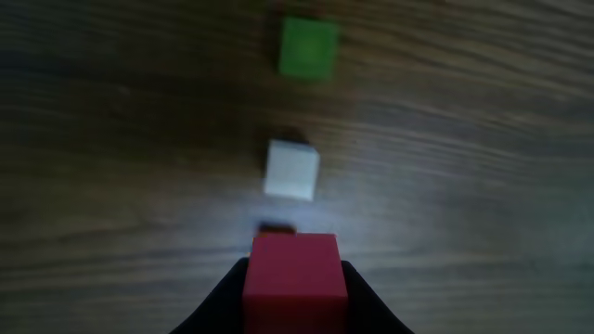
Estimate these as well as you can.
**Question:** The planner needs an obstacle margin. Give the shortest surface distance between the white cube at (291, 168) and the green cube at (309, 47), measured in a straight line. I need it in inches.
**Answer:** 1.3

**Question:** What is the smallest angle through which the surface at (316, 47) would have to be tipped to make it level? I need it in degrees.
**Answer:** 1

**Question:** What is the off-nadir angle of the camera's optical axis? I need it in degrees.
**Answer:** 13

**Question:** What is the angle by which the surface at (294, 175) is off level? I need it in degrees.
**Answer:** 4

